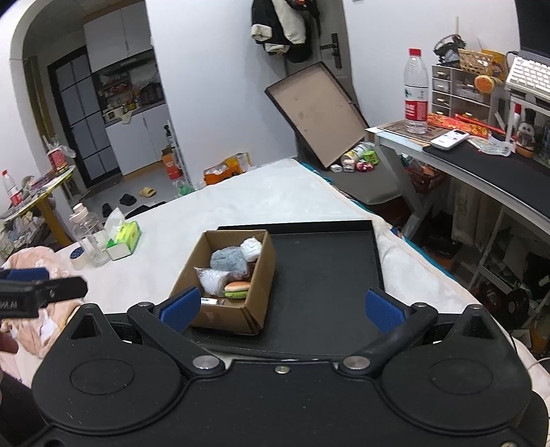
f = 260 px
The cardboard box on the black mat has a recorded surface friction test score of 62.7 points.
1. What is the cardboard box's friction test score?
The cardboard box's friction test score is 62.7 points.
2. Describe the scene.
A white table holds a black mat with an open cardboard box of soft-looking items on it, and black gripper parts with blue pads are in the foreground. A cluttered desk stands on the right, and a kitchen area is visible through a doorway on the left. Jackets hang by a door in the background.
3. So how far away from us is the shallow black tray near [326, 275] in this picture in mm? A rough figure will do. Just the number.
551
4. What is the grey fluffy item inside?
Box
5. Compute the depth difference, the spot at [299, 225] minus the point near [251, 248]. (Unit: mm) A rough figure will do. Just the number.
134
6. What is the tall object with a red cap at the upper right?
It is a clear plastic bottle with a red cap and a red label.
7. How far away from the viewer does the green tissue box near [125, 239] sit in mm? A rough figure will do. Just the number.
732
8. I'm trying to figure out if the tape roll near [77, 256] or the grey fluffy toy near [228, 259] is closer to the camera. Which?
grey fluffy toy
